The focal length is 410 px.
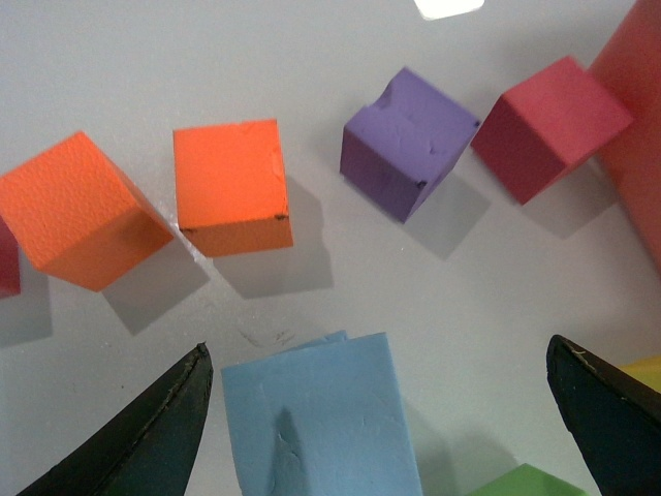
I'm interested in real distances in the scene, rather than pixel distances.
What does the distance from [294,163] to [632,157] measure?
223 millimetres

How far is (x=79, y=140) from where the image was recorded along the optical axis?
21.7cm

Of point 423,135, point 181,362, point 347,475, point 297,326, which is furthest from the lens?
point 297,326

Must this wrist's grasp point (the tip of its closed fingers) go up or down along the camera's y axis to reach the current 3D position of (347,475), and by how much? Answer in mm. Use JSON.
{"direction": "down", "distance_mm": 49}

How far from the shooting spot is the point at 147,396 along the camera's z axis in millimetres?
81

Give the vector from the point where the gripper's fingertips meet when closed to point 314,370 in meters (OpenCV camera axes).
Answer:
(-0.014, 0.018, 0.038)

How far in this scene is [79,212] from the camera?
0.206m

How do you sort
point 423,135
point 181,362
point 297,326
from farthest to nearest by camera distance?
point 297,326, point 423,135, point 181,362

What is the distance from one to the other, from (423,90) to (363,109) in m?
0.038

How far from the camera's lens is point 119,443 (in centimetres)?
6.9

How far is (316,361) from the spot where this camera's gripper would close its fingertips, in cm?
4.4

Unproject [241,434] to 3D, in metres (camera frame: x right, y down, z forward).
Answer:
(-0.029, 0.058, 0.133)

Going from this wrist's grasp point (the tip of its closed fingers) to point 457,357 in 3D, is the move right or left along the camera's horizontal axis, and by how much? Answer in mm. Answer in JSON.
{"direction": "right", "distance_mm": 70}

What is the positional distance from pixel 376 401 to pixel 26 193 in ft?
0.658

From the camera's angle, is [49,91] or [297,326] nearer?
[297,326]

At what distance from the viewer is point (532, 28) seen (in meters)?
0.320

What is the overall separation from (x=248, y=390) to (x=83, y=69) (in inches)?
11.25

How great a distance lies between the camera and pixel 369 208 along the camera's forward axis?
0.925 feet

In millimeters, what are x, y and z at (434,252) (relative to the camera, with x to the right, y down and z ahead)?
(69, -1, 276)

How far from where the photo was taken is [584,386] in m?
0.086

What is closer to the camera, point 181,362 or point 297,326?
point 181,362

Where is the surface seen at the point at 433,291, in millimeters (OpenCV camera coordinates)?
(67, 25, 268)

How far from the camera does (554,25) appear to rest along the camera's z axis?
1.057 ft

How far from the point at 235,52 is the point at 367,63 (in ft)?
0.324

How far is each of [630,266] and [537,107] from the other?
0.133 m

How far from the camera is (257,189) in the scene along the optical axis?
216 millimetres
